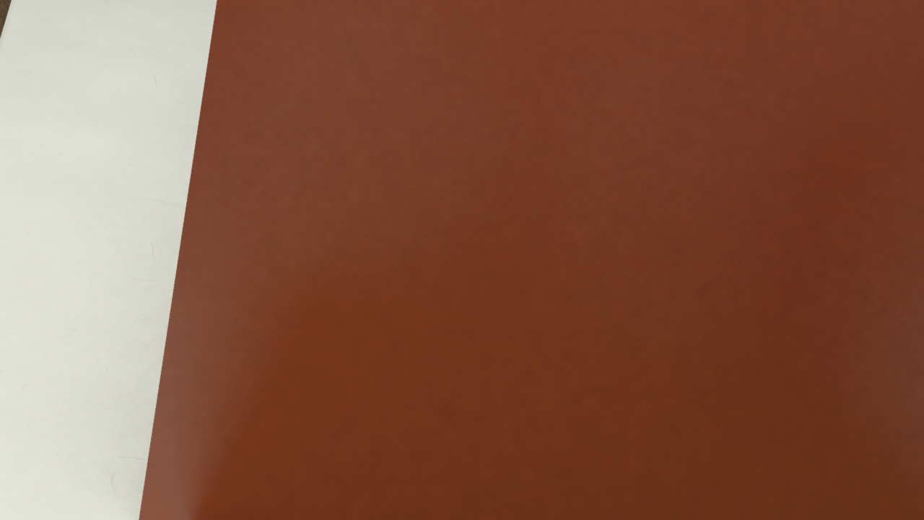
Prompt: In this picture, how far from the camera is pixel x=289, y=10? No need to be exact.
Response: Somewhere near 0.36 m.

Prompt: As seen in the photo, which lies farther from the camera: pixel x=707, y=188 or pixel x=203, y=36?
Response: Pixel x=203, y=36 lies farther out.

Prompt: Estimate the camera's range to pixel x=70, y=265. No need to be exact.
Response: Approximately 0.55 m.

Prompt: What's the camera depth reading for pixel x=420, y=2? No need to be exact.
Response: It's about 0.36 m away.

Prompt: Estimate the camera's range to pixel x=559, y=367. No need to be exact.
Response: It's 0.40 m away.

